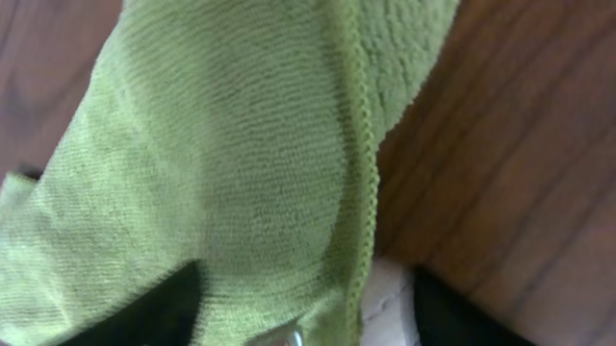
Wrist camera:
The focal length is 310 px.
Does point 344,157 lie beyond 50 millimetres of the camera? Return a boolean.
true
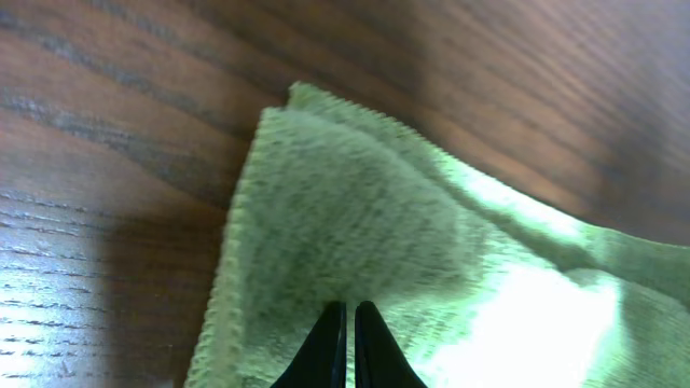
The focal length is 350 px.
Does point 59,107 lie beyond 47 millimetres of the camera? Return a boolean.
true
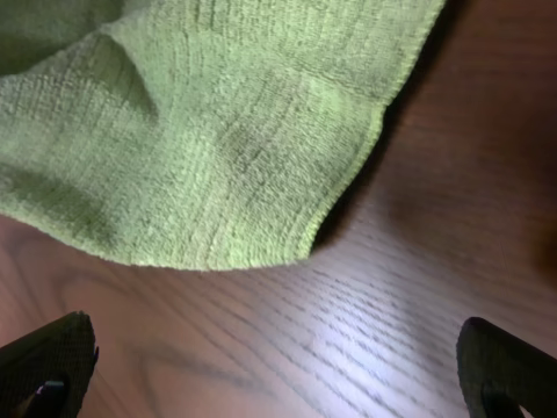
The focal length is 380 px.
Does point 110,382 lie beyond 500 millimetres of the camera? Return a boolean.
false
